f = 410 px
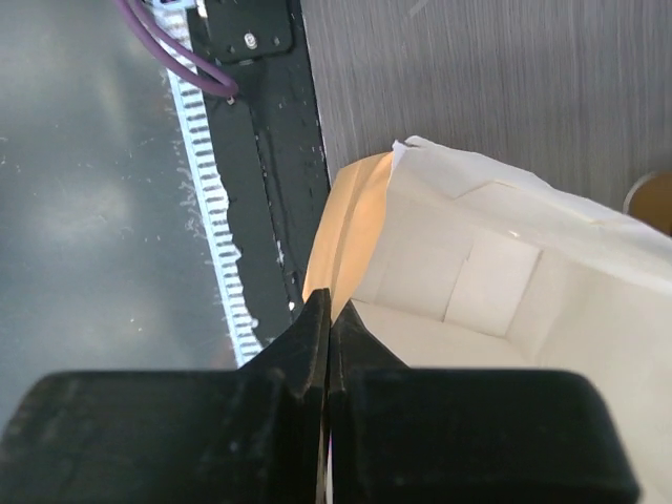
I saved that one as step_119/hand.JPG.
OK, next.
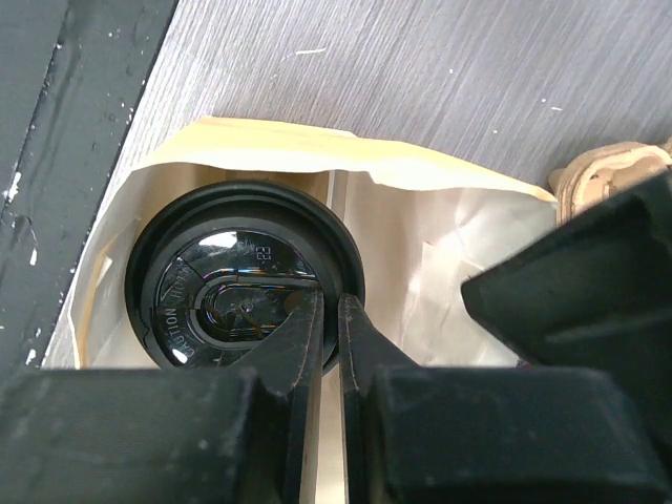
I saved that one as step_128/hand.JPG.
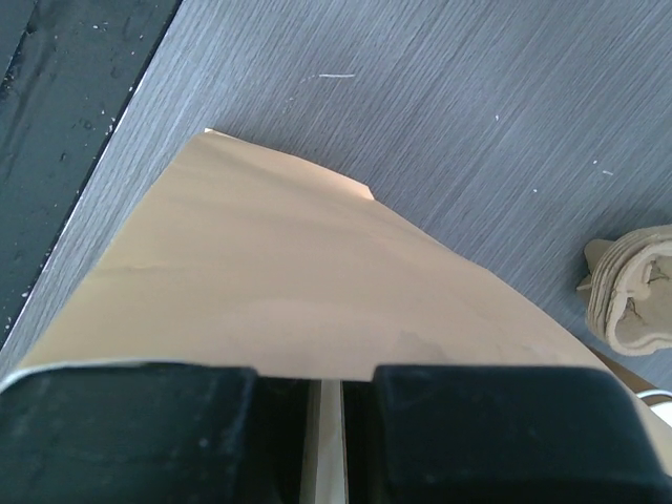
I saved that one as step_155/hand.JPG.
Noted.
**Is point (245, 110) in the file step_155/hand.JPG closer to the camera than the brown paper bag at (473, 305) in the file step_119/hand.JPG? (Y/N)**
Y

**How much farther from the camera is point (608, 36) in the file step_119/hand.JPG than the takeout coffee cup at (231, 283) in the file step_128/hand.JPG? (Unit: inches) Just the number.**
7.9

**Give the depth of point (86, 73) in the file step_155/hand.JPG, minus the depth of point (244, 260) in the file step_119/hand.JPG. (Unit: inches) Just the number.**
-6.4

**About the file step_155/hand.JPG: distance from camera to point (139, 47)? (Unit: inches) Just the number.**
9.8

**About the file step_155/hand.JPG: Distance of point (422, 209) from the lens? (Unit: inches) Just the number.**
12.8

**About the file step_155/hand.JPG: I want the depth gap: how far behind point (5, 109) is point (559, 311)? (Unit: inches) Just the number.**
5.7

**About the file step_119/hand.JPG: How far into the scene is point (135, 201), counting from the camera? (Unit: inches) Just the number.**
15.9

